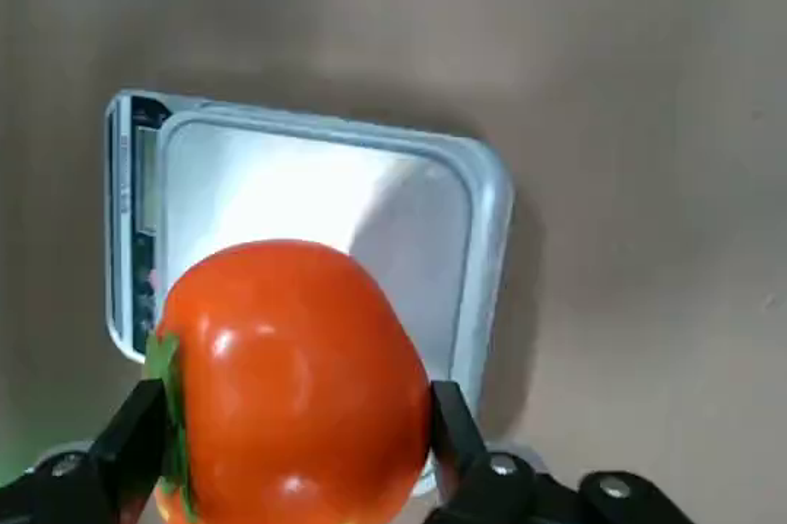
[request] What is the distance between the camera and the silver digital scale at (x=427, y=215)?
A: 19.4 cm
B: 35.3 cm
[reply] A
